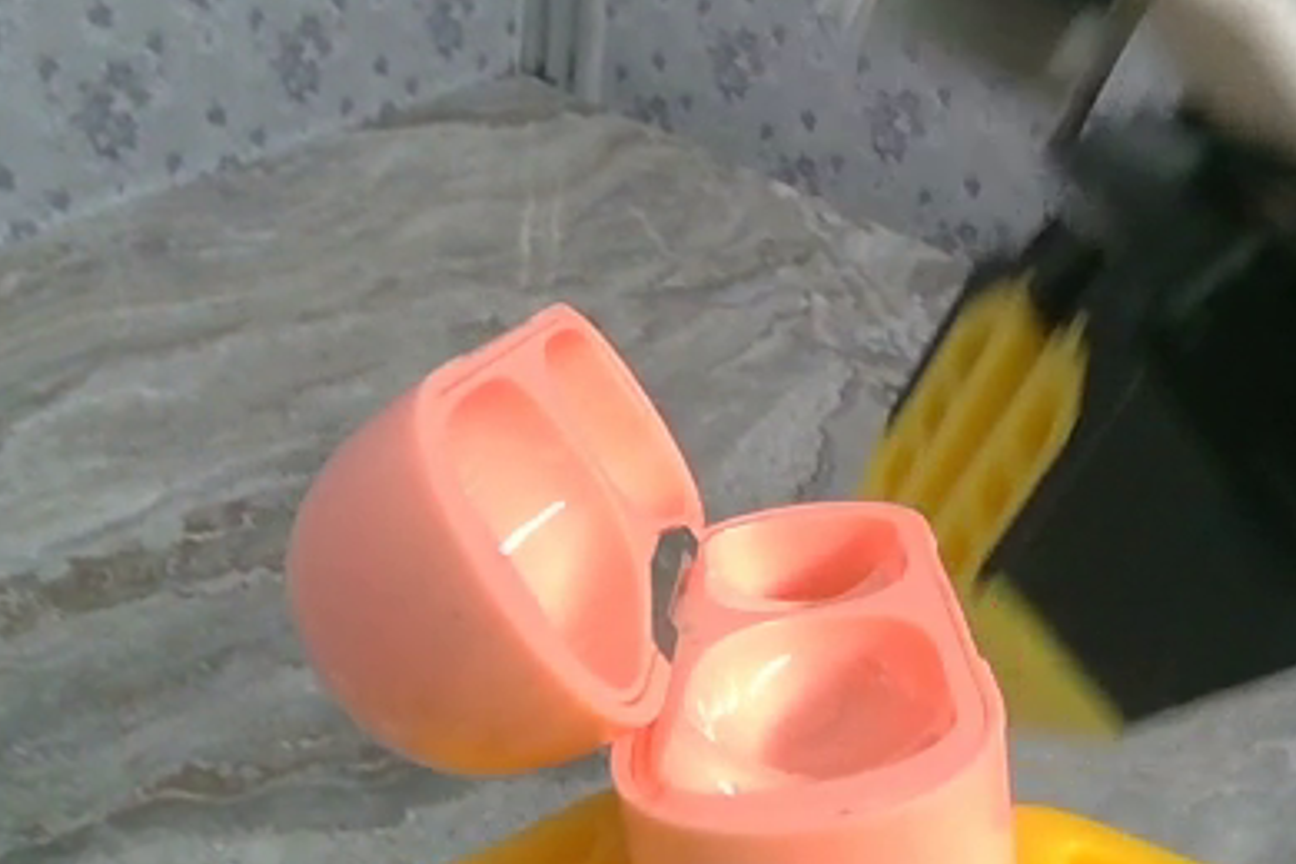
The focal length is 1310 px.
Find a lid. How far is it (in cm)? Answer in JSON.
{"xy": [483, 559], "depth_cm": 6.5}
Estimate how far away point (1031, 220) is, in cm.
72.3
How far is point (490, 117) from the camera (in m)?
0.756
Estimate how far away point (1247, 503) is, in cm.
17.2
